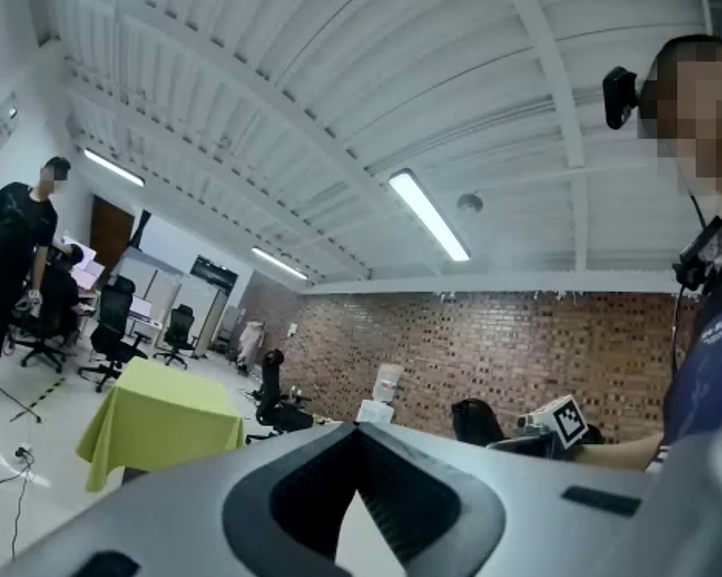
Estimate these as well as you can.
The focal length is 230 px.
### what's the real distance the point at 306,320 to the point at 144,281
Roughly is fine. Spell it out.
Three hundred seventy-nine centimetres.

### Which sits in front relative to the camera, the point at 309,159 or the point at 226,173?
The point at 309,159.

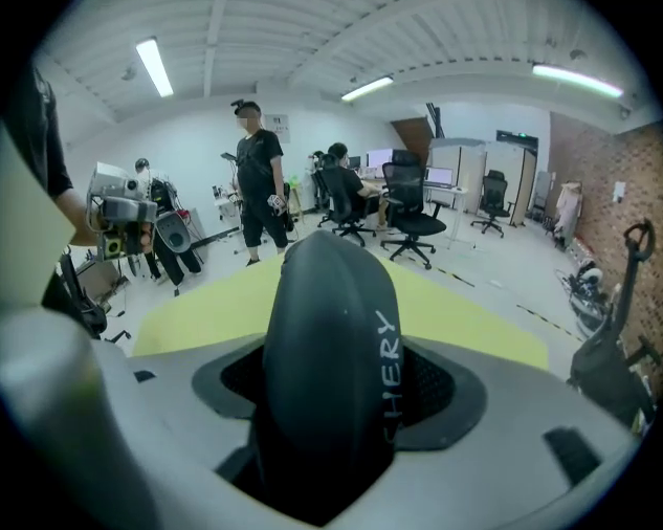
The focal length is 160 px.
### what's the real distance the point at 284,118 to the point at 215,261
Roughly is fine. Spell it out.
Two hundred ninety-eight centimetres.

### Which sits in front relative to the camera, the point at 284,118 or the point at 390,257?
The point at 390,257.

